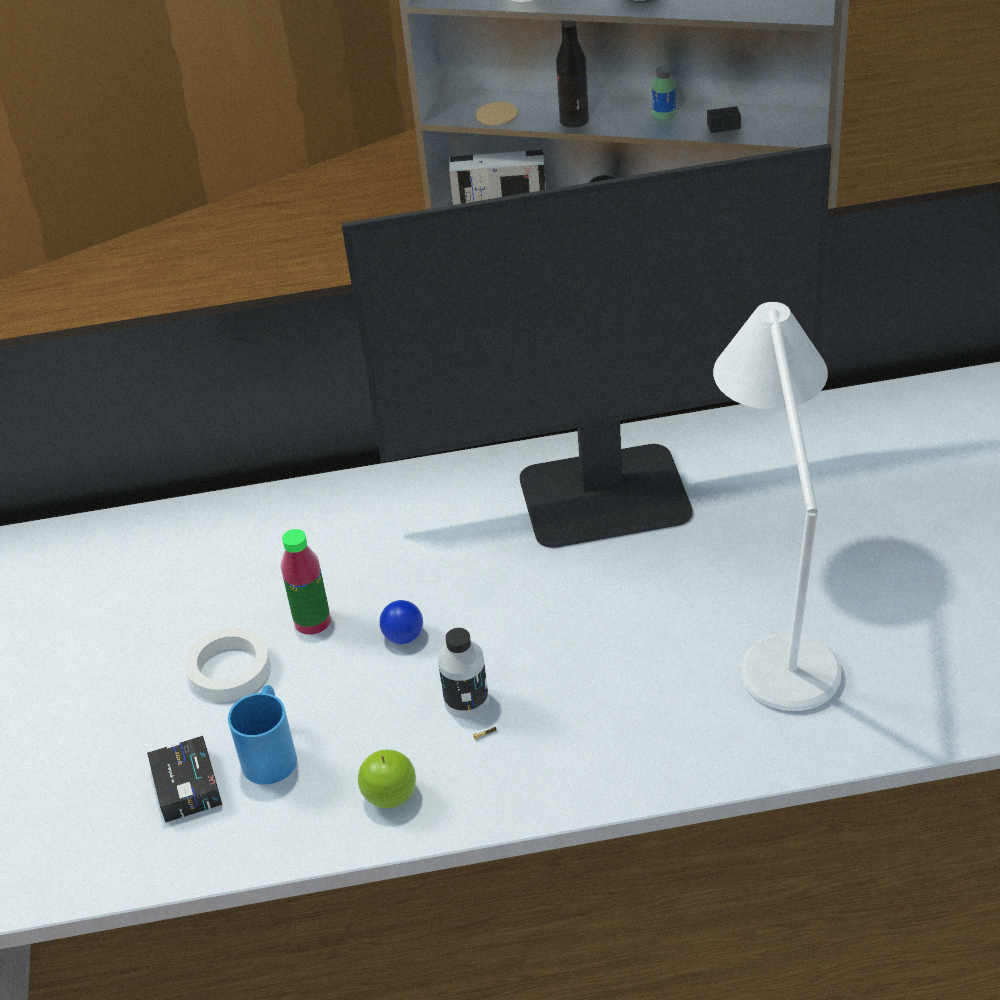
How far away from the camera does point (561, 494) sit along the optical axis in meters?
2.38

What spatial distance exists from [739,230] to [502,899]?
3.943ft

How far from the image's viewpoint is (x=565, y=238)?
208.1 cm

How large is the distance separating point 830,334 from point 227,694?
101.3cm

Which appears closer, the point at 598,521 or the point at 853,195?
the point at 598,521

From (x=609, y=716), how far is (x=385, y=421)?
484 mm

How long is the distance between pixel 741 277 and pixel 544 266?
26.1cm

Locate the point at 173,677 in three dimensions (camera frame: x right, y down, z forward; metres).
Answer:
(-0.421, 0.229, 2.192)

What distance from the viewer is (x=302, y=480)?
245.9 centimetres

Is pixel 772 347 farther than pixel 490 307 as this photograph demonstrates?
No

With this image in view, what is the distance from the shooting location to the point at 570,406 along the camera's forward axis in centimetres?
225.7

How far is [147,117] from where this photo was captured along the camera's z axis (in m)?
4.16

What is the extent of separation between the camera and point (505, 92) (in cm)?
360.4

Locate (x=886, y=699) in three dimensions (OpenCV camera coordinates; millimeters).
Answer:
(471, 243, 2071)

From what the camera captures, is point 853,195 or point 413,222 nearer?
point 413,222

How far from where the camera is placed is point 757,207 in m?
2.10

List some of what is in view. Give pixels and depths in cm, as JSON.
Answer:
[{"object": "ball", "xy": [401, 621], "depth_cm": 216.5}, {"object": "bottle", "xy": [463, 675], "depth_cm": 204.8}]

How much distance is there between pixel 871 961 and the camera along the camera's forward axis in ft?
8.56
